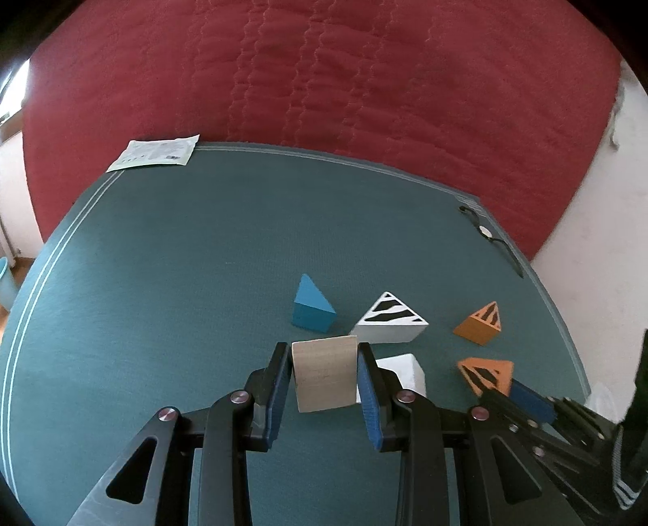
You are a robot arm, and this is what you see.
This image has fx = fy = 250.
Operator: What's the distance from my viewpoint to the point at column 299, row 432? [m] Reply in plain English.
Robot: From the viewpoint of this photo, the point at column 299, row 432 is 0.130 metres away.
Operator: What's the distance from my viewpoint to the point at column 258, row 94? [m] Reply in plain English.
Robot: From the viewpoint of this photo, the point at column 258, row 94 is 0.311 metres away.
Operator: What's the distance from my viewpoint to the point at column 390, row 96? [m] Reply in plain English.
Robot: From the viewpoint of this photo, the point at column 390, row 96 is 0.340 metres away.
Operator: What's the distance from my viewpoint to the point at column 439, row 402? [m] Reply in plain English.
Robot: From the viewpoint of this photo, the point at column 439, row 402 is 0.162 metres away.
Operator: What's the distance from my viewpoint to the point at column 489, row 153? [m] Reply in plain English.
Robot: From the viewpoint of this photo, the point at column 489, row 153 is 0.425 metres away.
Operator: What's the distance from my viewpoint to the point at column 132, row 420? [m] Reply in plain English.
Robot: From the viewpoint of this photo, the point at column 132, row 420 is 0.100 metres away.
